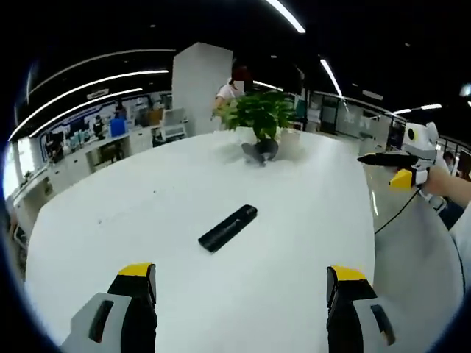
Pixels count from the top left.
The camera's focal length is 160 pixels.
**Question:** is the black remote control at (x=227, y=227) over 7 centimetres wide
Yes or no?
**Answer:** No.

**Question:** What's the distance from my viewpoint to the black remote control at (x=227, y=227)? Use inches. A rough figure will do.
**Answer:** That's 12 inches.

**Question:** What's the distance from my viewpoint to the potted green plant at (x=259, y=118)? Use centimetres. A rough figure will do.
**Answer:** Roughly 61 centimetres from the viewpoint.

